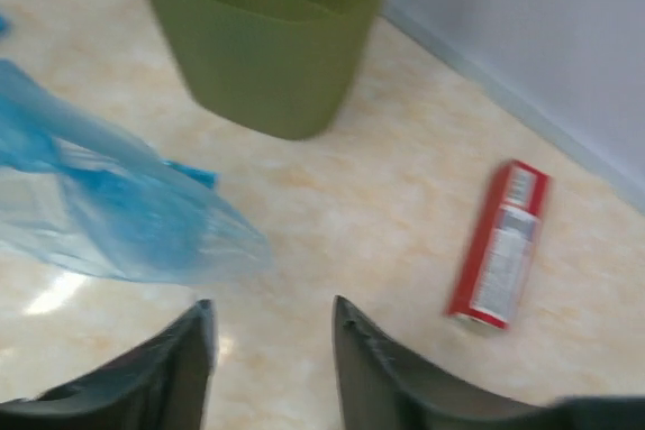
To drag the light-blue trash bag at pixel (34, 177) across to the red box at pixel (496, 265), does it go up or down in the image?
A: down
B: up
A
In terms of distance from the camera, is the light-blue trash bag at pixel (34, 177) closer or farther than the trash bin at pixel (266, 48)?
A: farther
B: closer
B
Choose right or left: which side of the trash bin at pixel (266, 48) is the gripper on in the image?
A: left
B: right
B
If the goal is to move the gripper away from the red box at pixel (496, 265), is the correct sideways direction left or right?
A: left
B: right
A
